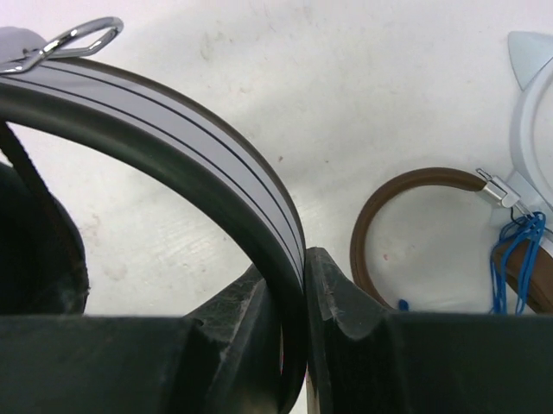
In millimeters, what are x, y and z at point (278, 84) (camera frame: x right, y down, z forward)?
(3, -114, 350)

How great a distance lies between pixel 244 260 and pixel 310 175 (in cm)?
10.1

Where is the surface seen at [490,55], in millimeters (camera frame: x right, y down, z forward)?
(190, -135, 319)

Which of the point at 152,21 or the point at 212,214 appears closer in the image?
the point at 212,214

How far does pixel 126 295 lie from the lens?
0.375 m

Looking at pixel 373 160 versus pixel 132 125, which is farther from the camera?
pixel 373 160

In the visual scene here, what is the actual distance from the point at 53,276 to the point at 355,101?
0.274 m

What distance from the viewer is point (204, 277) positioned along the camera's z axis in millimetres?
362

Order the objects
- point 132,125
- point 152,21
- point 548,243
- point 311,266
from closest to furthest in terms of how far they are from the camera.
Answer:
1. point 132,125
2. point 311,266
3. point 548,243
4. point 152,21

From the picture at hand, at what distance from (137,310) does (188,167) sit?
1.085 ft

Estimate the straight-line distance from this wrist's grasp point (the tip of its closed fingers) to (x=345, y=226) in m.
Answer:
0.199

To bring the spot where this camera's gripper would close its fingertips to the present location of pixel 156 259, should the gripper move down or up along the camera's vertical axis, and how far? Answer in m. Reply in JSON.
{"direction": "down", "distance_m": 0.032}

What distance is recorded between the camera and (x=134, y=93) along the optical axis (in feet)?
0.306

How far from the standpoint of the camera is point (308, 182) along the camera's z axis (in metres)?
0.346

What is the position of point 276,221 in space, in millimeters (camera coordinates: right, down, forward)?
(0, 4, 101)

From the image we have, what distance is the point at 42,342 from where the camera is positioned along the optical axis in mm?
34

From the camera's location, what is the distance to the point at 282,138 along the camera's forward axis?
35.0 centimetres

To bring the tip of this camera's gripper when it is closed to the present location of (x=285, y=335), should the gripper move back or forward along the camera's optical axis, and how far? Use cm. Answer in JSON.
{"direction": "back", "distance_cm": 4.8}

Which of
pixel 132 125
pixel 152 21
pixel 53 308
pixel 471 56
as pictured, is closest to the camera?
pixel 132 125

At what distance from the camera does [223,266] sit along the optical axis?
35.9cm

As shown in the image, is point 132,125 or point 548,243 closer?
point 132,125

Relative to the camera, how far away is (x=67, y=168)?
0.385m

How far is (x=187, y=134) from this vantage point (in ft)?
0.302

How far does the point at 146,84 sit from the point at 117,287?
0.323 meters

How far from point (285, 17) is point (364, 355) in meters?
0.366

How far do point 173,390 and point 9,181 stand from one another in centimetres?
14.0

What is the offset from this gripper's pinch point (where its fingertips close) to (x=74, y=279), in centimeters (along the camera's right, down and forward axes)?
(-9.2, 1.2, 1.3)
